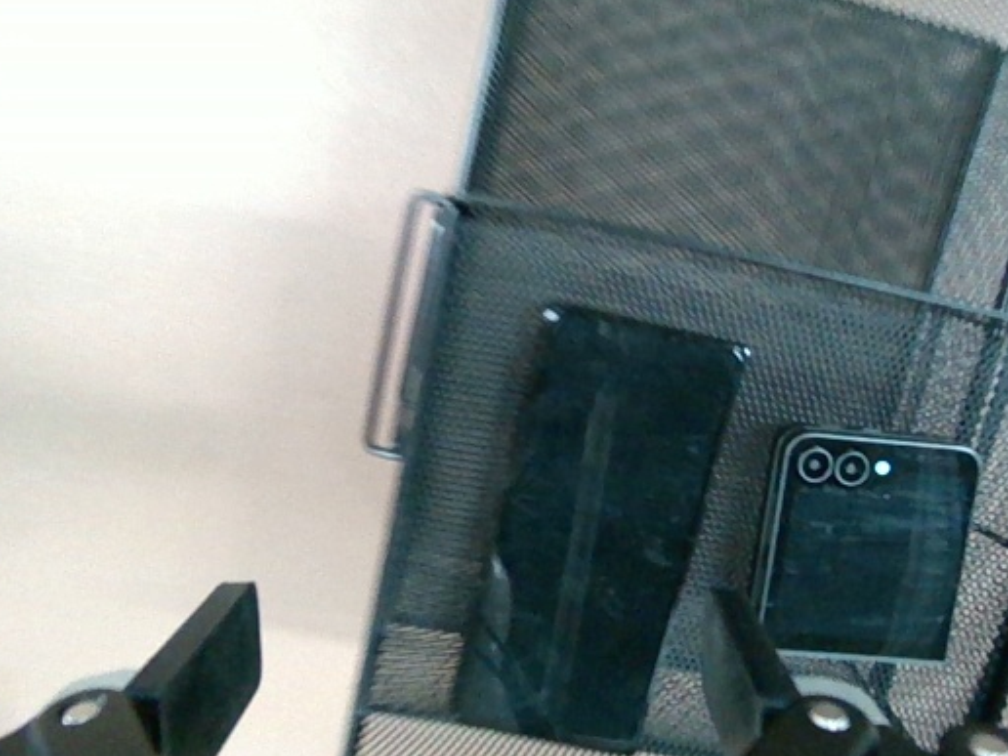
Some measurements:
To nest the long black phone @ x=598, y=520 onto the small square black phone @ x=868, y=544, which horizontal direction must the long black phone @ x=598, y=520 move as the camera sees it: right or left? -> right
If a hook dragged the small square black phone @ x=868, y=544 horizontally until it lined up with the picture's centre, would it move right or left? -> left
